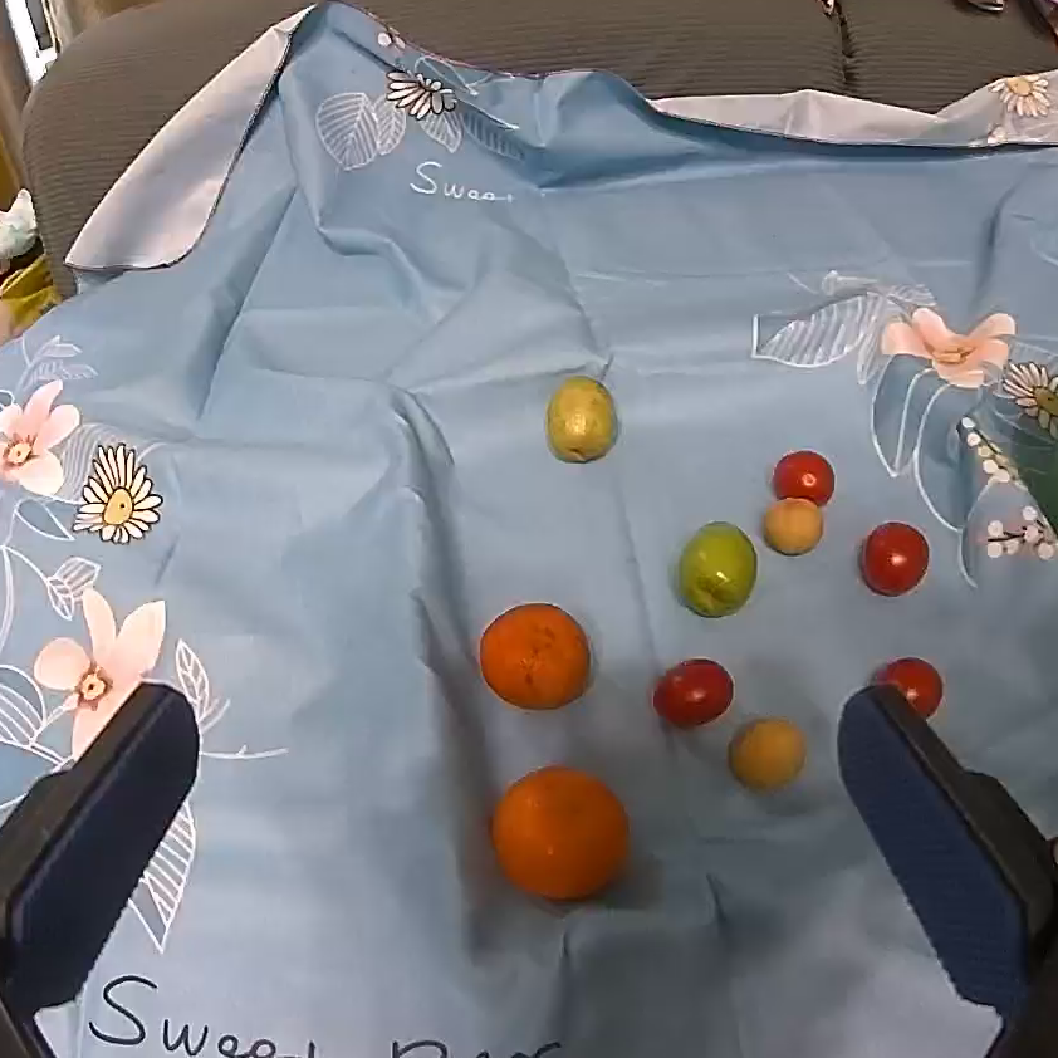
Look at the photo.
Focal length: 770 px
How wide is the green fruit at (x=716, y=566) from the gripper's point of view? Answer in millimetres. roughly 33 mm
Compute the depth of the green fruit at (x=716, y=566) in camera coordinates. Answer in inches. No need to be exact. roughly 12 in
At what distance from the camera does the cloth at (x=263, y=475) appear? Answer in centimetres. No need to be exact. roughly 37 cm
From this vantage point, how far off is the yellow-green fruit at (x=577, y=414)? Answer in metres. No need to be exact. roughly 0.37 m
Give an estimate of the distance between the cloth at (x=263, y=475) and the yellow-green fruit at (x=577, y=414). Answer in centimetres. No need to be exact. roughly 16 cm
